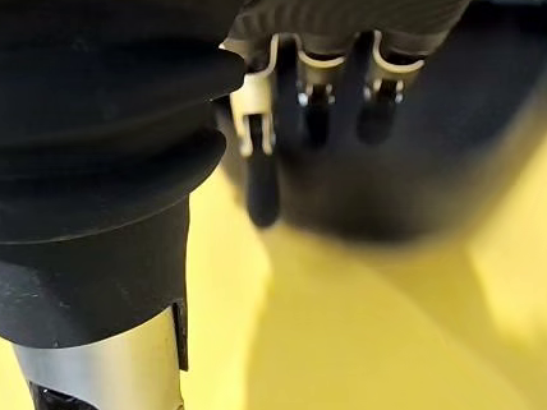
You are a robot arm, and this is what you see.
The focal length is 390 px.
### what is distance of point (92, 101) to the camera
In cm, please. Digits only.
4.9

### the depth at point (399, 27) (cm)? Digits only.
8.7

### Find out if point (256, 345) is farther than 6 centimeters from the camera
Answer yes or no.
yes

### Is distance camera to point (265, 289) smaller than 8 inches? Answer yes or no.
yes

